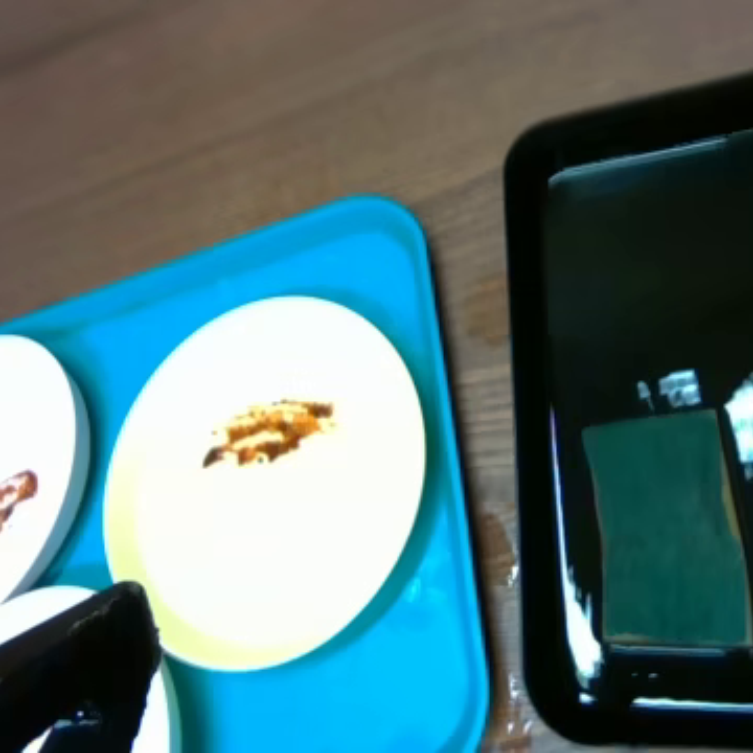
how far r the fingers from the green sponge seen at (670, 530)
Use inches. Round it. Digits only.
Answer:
8
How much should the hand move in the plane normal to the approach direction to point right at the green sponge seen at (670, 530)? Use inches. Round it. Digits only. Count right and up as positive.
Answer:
(3, -4)
